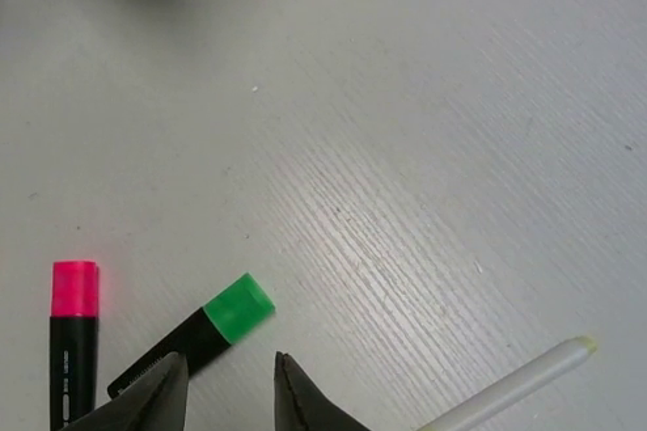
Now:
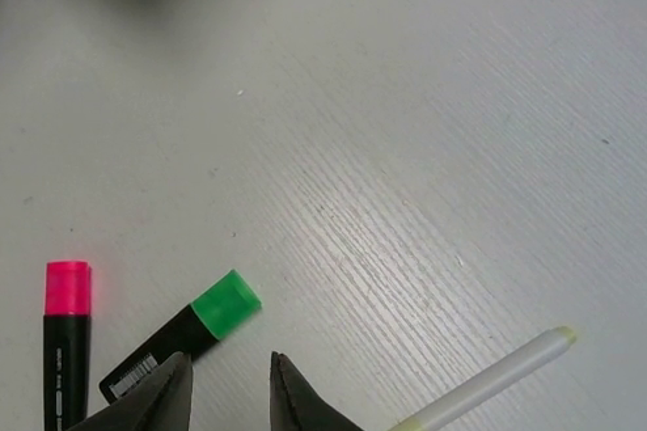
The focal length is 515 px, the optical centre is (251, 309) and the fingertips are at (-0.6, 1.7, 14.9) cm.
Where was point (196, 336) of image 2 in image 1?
[208, 340]
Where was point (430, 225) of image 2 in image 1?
[448, 231]
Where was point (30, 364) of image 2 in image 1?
[36, 367]
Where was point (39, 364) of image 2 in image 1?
[45, 367]
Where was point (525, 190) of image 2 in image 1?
[546, 196]
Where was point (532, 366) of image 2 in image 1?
[550, 376]
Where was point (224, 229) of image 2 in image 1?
[237, 231]
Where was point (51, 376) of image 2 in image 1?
[58, 379]
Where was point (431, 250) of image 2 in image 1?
[449, 256]
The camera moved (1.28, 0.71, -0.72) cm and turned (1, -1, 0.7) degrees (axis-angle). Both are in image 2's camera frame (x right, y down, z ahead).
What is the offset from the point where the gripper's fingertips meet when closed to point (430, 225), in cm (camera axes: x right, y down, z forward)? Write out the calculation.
In image 1: (448, 231)
Lens distortion: small
Without the rotation = (448, 231) rotated by (-1, 1, -0.7) degrees = (457, 237)
Shift in x = 457 - 430 = 27 px
Pixels from centre = 457 - 251 = 206 px
Depth = (focal length * move right - pixels from centre * move ahead) / shift = (515 * 1.28 - 206 * (-0.72)) / 27 = (659.2 - (-148.32)) / 27 = 807.52 / 27 = 29.9 cm
Right of the camera = (x - centre x) * depth / focal length = (430 - 251) * 29.9 / 515 = 10.4 cm
Down from the camera = (y - centre y) * depth / focal length = (225 - 309) * 29.9 / 515 = -4.9 cm
From the fingertips = (right, down, depth) - fingertips = (10.4, -4.9, 29.9) - (-0.6, 1.7, 14.9) = (11.0, -6.6, 15.0) cm
Between the fingers? no
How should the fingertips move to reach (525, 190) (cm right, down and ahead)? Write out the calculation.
In image 1: (546, 196)
Lens distortion: small
Without the rotation = (546, 196) rotated by (-1, 1, -0.7) degrees = (556, 201)
Shift in x = 556 - 525 = 31 px
Pixels from centre = 556 - 251 = 305 px
Depth = (focal length * move right - pixels from centre * move ahead) / shift = (515 * 1.28 - 305 * (-0.72)) / 31 = (659.2 - (-219.6)) / 31 = 878.8 / 31 = 28.3 cm
Right of the camera: about 15.2 cm
Down from the camera: about -6.6 cm
From the fingertips = (right, down, depth) - fingertips = (15.2, -6.6, 28.3) - (-0.6, 1.7, 14.9) = (15.8, -8.3, 13.4) cm
Between the fingers? no
